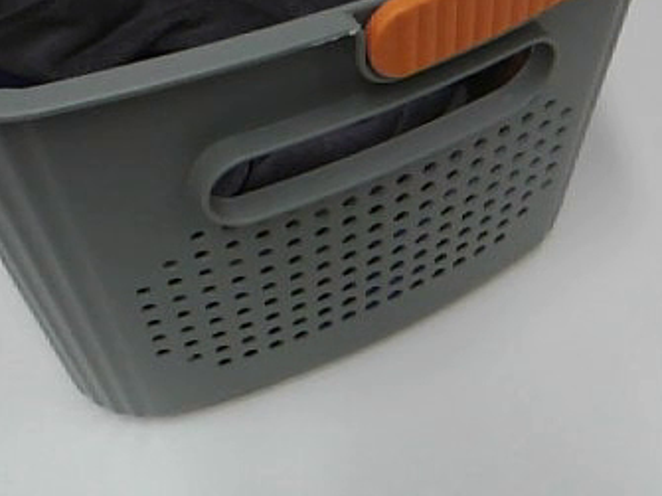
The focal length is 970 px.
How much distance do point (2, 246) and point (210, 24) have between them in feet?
0.51

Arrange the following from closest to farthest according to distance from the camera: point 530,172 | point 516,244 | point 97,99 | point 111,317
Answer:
point 97,99
point 111,317
point 530,172
point 516,244

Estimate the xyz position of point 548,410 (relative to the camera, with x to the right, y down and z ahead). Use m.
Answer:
(0.088, 0.066, 0.392)

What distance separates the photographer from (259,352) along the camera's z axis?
369mm

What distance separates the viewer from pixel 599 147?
1.565 ft

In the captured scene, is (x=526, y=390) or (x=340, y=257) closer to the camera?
(x=340, y=257)

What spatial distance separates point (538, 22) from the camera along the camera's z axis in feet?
0.97

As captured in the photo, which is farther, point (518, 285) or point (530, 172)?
point (518, 285)

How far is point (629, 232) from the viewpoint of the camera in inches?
17.52

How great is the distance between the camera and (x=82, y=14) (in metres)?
0.40

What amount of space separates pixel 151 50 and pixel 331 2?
3.04 inches

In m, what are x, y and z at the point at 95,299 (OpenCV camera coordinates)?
(-0.075, 0.016, 0.310)

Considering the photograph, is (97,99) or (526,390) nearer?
(97,99)

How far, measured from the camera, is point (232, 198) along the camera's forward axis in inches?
11.56

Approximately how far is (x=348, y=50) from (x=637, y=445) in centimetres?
21.3

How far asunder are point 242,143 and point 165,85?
1.41 inches

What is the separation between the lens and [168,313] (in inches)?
12.85

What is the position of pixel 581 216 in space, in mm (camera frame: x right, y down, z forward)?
(116, -14, 451)

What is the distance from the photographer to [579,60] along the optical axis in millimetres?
330

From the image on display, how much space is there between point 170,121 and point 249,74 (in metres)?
0.02

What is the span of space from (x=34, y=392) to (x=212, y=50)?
0.21m

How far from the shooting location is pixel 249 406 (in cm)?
39.7

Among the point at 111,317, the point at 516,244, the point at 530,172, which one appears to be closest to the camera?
the point at 111,317
